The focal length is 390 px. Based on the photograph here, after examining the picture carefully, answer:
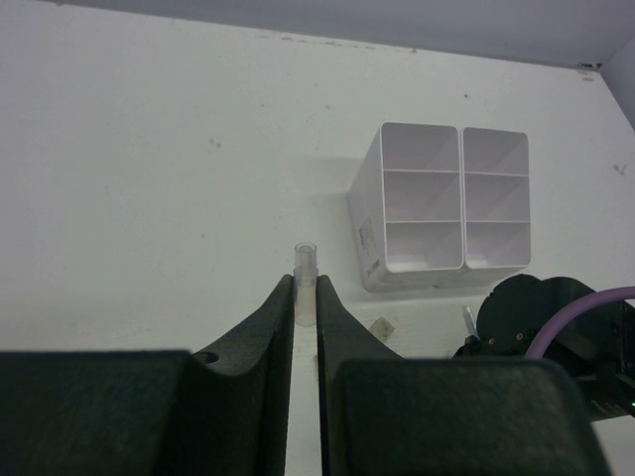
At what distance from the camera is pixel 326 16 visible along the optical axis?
656 mm

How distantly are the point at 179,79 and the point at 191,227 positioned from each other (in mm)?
234

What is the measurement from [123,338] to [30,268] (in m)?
0.121

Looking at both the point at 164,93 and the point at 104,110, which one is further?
the point at 164,93

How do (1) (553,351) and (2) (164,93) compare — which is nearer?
(1) (553,351)

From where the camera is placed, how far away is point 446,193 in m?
0.444

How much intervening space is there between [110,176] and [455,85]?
568mm

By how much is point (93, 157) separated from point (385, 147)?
34.3 centimetres

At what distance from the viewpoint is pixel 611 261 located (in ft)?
1.899

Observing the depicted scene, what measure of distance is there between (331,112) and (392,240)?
9.66 inches

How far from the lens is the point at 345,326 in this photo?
0.097m

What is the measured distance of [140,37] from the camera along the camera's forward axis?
1.819 feet

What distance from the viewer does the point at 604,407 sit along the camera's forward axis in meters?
0.250

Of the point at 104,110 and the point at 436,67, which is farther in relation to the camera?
the point at 436,67

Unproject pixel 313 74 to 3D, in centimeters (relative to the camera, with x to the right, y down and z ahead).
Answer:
(-1.6, -26.0, 60.3)

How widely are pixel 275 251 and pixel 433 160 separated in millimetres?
220

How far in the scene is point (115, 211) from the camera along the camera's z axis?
43.2 centimetres

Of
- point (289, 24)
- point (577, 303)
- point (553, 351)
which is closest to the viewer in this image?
point (577, 303)

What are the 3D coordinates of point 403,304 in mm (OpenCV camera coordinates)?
(96, 77, 465)

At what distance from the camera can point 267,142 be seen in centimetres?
52.4

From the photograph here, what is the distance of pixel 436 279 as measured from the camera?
444mm

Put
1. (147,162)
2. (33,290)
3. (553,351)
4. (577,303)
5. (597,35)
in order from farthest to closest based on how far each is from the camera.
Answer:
(597,35)
(147,162)
(33,290)
(553,351)
(577,303)

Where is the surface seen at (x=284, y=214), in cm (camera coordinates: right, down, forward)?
(-4.9, -3.3, 48.1)
